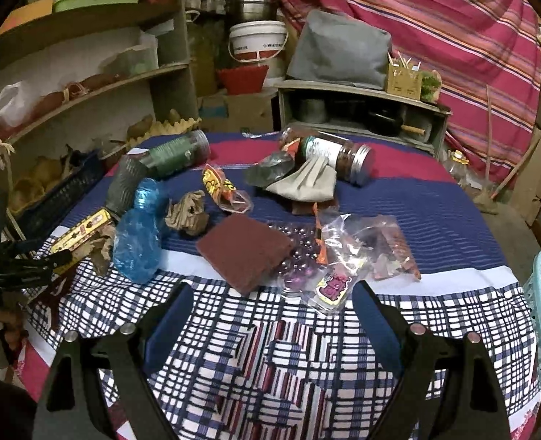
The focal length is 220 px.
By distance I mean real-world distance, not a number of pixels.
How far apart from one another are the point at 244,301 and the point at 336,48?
1.005m

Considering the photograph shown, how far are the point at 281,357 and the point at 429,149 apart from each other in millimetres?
1023

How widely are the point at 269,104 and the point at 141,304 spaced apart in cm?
80.1

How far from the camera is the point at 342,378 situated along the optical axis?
4.75 inches

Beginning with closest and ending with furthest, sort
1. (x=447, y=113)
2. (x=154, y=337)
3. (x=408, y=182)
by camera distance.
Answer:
(x=154, y=337) → (x=408, y=182) → (x=447, y=113)

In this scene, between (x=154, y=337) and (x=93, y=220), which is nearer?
(x=154, y=337)

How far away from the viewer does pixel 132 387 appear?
0.040 m

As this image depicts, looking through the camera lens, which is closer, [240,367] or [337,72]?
[240,367]

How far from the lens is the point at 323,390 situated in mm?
116

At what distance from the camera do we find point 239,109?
32.41 inches

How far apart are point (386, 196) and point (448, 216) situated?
9.5 cm

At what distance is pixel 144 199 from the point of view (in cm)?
22.7

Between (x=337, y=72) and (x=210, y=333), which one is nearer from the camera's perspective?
(x=210, y=333)

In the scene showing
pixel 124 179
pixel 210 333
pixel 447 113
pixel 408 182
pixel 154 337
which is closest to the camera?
pixel 154 337

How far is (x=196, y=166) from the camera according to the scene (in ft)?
1.229

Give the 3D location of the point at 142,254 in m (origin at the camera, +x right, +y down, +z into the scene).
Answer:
(-0.123, 0.033, 0.189)

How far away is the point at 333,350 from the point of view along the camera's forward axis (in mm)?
139

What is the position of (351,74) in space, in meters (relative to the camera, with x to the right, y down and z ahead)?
(0.346, -0.625, 0.764)

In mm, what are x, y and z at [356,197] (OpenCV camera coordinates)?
(111, -29, 272)

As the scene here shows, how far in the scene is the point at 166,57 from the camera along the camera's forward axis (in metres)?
0.698

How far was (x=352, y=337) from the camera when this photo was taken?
0.472 feet

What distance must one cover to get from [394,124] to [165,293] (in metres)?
0.985

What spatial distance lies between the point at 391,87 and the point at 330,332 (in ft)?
3.134
